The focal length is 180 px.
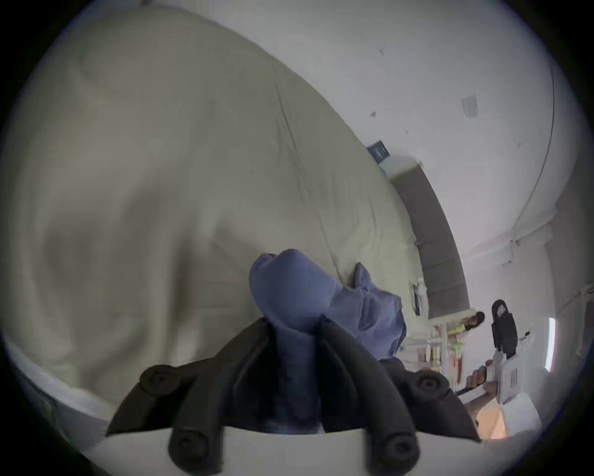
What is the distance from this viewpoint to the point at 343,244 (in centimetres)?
31.1

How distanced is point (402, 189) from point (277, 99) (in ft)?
4.043

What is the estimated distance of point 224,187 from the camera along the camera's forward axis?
0.168 meters

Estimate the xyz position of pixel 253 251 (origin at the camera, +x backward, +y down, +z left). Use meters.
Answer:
(-0.171, 0.013, 0.044)

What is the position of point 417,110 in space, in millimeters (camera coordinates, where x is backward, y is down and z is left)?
(-794, -872, -818)

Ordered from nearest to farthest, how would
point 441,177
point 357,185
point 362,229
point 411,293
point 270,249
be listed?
1. point 270,249
2. point 362,229
3. point 357,185
4. point 411,293
5. point 441,177

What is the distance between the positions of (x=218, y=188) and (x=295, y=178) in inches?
5.45

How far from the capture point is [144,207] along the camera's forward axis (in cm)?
10.4

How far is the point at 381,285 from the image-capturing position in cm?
40.3

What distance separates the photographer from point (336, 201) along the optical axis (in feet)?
1.156

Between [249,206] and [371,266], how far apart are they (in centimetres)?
31.4

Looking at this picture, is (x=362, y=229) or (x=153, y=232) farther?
(x=362, y=229)

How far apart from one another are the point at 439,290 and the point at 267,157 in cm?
115.2

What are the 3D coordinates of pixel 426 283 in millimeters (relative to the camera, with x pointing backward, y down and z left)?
(-880, 276, -801)

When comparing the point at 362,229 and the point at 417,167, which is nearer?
the point at 362,229

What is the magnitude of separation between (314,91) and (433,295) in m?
1.319

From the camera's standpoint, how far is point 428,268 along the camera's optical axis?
897mm

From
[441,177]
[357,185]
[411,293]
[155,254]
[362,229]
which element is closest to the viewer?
[155,254]

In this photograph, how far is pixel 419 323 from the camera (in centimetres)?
67.8

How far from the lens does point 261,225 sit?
190mm

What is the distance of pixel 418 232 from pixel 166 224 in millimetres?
1295

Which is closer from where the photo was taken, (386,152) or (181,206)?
(181,206)

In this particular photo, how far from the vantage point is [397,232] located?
2.409 feet
